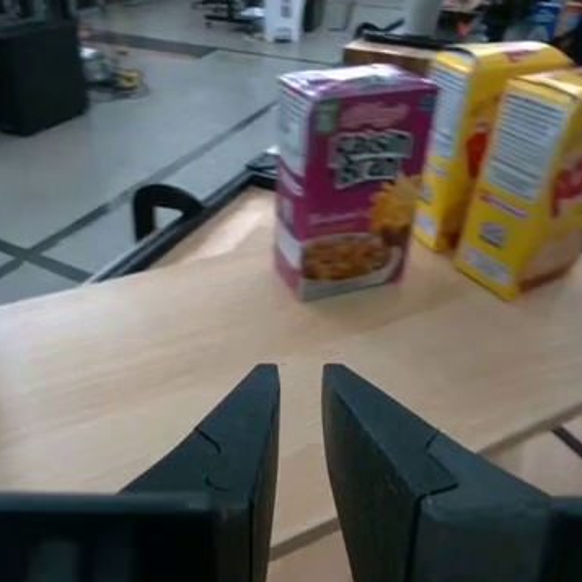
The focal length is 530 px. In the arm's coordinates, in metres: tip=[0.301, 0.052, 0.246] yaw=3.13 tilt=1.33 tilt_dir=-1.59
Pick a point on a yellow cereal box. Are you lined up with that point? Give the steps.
Yellow cereal box: pixel (571, 108)
Going straight down, the gripper lands: below the picture
Gap right in the picture: about 0.142 m
Gap up in the picture: about 0.183 m
Picture right, in the arm's axes = (cos(yaw), sin(yaw)) = (cos(3.13), sin(3.13)) = (-1.000, 0.012)
Picture up, in the arm's axes = (-sin(yaw), cos(yaw)) = (-0.012, -1.000)
Move = gap right * picture right + gap up * picture up = 0.142 * (-1.000, 0.012) + 0.183 * (-0.012, -1.000) = (-0.144, -0.181) m
Goal = tip + move = (0.301, 0.052) + (-0.144, -0.181) = (0.157, -0.129) m
Length of the move = sqrt((-0.144)^2 + (-0.181)^2) = 0.231 m
Lined up (within 0.02 m)? 0.231 >= 0.02, so no
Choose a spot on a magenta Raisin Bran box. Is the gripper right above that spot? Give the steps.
Magenta Raisin Bran box: pixel (357, 111)
Going straight down, the gripper lands: below the picture
Gap right in the picture: about 0.039 m
Gap up in the picture: about 0.188 m
Picture right, in the arm's axes = (cos(yaw), sin(yaw)) = (cos(3.13), sin(3.13)) = (-1.000, 0.012)
Picture up, in the arm's axes = (-sin(yaw), cos(yaw)) = (-0.012, -1.000)
Move = gap right * picture right + gap up * picture up = 0.039 * (-1.000, 0.012) + 0.188 * (-0.012, -1.000) = (-0.041, -0.188) m
Goal = tip + move = (0.301, 0.052) + (-0.041, -0.188) = (0.260, -0.136) m
Length of the move = sqrt((-0.041)^2 + (-0.188)^2) = 0.192 m
Lined up (within 0.02 m)? 0.192 >= 0.02, so no
